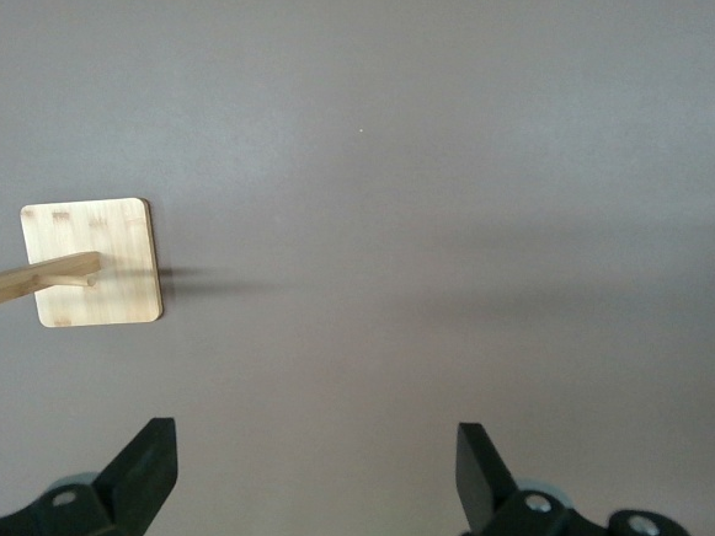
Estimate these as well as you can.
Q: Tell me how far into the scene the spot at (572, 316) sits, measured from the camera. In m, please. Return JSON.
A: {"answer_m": 0.63}
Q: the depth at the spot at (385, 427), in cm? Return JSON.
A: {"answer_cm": 65}
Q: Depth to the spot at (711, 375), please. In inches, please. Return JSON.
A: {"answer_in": 25}
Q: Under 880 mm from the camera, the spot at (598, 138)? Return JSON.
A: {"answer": true}
